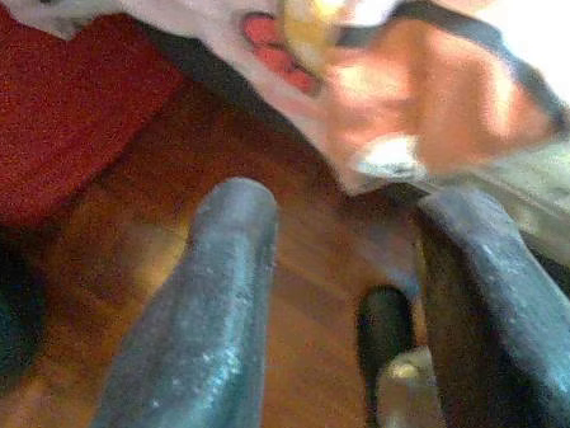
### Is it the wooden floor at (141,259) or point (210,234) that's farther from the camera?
the wooden floor at (141,259)

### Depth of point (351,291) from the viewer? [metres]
0.657 metres

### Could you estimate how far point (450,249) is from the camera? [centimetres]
8.0 centimetres

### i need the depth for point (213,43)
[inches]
10.8 inches

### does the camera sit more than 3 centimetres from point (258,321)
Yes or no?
yes

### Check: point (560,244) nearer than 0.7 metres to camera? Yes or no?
yes

